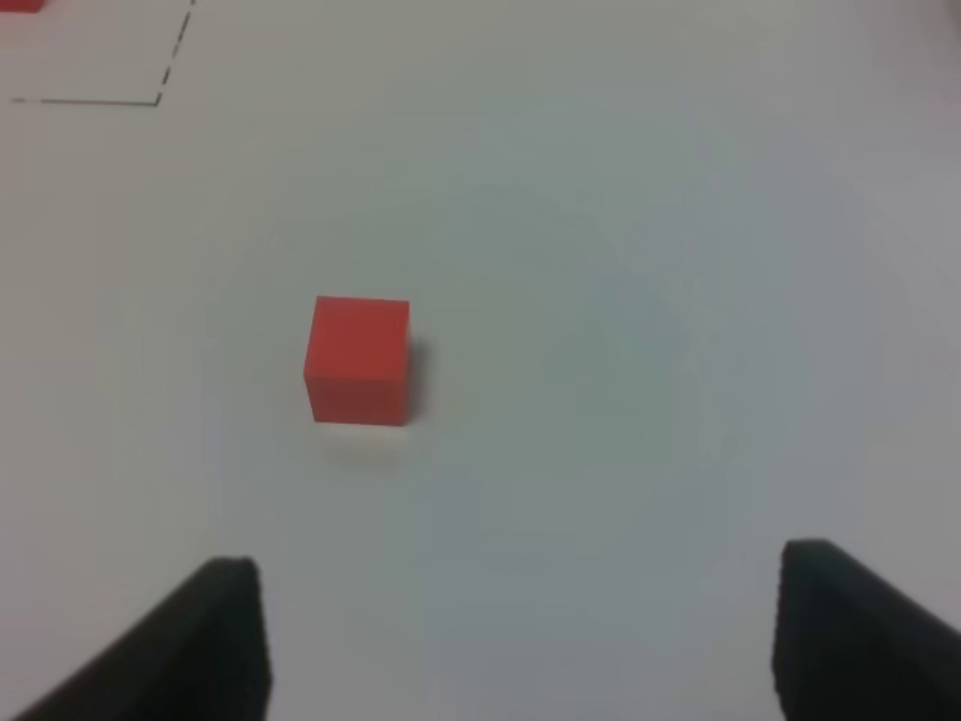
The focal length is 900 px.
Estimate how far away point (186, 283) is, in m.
0.443
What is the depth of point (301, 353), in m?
0.420
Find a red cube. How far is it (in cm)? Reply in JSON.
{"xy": [358, 362], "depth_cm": 37.6}
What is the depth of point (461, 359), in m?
0.420
